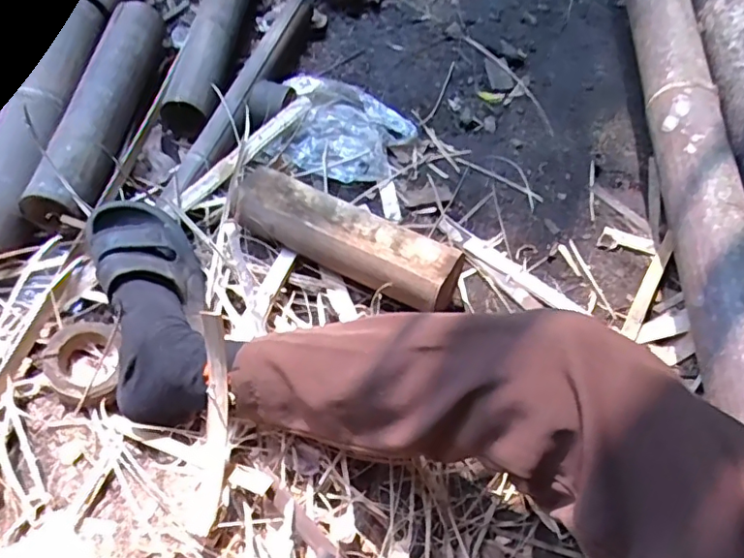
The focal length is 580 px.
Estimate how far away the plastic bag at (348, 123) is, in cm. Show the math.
Opposite edges: (287, 139), (416, 139)
Physical span: about 19.3 cm
Span in pixels = 416 - 287 = 129 px
Depth = focal length * physical span / span in pixels = 580 * 19.3 / 129 = 86.8 cm
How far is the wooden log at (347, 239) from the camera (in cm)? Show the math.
Opposite edges: (235, 192), (455, 287)
Physical span: about 29.1 cm
Span in pixels = sqrt((455 - 235)^2 + (287 - 192)^2) = 240 px
Depth = focal length * physical span / span in pixels = 580 * 29.1 / 240 = 70.3 cm
